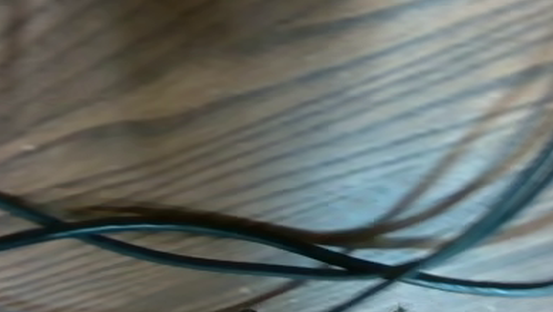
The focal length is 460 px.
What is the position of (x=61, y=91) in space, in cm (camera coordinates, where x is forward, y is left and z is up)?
(14.3, 6.2, 1.8)

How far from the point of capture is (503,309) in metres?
0.176

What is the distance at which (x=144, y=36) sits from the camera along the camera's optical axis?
0.134 meters

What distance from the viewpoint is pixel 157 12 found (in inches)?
5.13

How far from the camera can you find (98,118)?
0.480 feet

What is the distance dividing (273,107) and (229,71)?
1.6cm

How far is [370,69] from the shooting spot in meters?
0.134

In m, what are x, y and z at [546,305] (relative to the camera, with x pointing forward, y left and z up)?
(0.174, -0.110, -0.061)

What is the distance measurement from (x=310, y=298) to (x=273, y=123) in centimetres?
7.5

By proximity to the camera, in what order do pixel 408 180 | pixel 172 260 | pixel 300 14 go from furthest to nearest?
pixel 172 260 > pixel 408 180 > pixel 300 14

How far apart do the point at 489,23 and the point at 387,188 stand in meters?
0.060

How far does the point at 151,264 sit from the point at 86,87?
6.7 centimetres

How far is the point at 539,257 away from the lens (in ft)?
0.534

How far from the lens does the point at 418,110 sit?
0.139 metres

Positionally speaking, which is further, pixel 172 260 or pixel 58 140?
pixel 172 260

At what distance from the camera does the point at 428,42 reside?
0.129 m

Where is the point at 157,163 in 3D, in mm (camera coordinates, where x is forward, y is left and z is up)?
(152, 37, -2)

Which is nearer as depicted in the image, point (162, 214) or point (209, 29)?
point (209, 29)

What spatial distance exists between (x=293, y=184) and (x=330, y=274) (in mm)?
41

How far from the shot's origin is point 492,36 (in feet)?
0.416

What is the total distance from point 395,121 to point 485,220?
0.052 m

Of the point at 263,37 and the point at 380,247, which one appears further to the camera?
the point at 380,247

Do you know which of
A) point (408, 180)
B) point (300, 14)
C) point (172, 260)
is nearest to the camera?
point (300, 14)
